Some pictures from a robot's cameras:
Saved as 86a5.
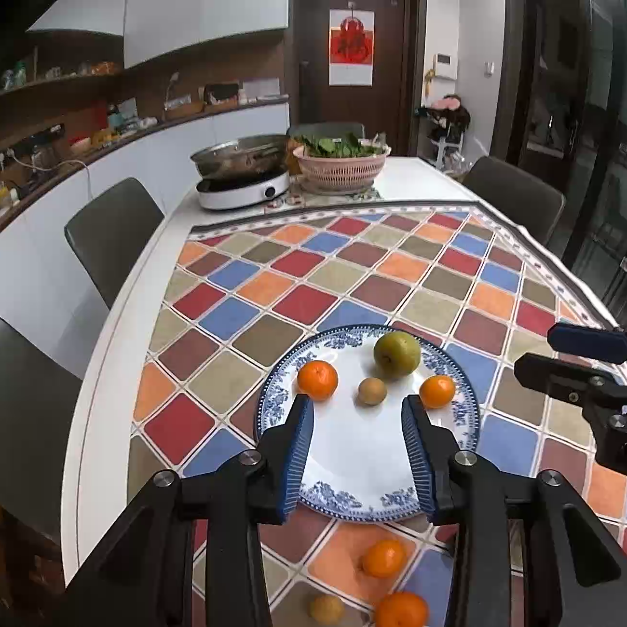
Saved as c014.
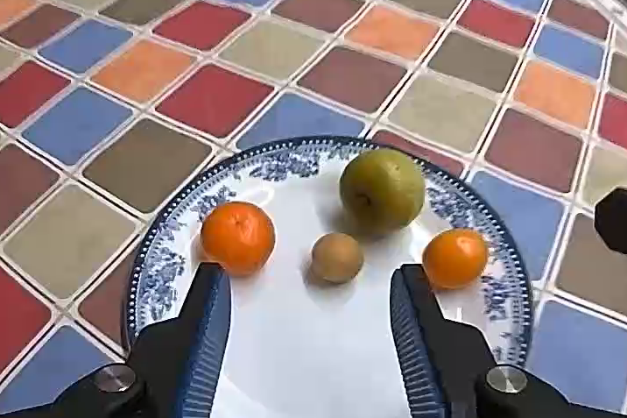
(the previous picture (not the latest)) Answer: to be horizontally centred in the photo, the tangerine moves left.
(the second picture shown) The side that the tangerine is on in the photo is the right.
